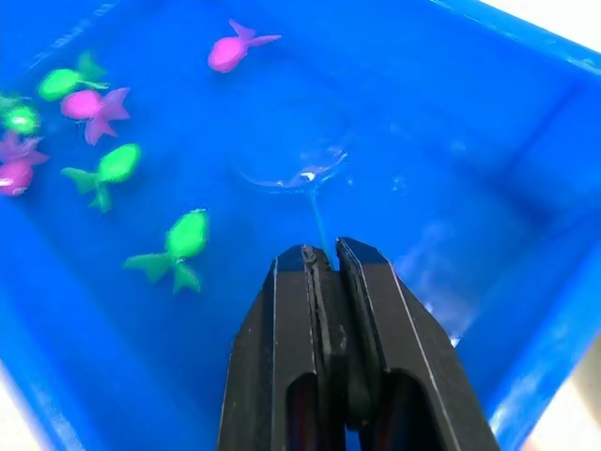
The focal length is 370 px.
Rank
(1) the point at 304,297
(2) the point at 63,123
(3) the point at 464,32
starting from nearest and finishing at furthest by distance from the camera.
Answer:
(1) the point at 304,297
(3) the point at 464,32
(2) the point at 63,123

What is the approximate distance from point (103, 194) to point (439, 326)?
0.172m

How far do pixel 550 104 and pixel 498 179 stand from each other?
38mm

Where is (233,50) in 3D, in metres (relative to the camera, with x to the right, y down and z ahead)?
(-0.036, -0.094, 0.200)

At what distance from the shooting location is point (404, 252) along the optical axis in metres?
0.155

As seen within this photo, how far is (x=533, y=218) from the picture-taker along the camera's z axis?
15.1 centimetres

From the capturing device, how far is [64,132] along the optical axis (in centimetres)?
20.1

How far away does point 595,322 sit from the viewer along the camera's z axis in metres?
0.085

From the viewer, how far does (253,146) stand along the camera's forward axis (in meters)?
0.184

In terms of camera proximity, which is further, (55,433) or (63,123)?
(63,123)

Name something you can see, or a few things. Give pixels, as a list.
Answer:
- round blue-rimmed mesh net (298, 171)

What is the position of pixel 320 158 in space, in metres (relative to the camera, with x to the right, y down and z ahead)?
(0.010, -0.031, 0.176)

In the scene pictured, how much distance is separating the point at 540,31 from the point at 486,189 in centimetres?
6.3

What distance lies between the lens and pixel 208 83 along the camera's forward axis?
0.674 ft

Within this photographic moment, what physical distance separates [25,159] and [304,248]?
0.576 ft

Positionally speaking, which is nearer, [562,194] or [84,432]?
[84,432]

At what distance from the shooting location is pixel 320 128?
0.183 meters

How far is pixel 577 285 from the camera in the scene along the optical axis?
91 mm
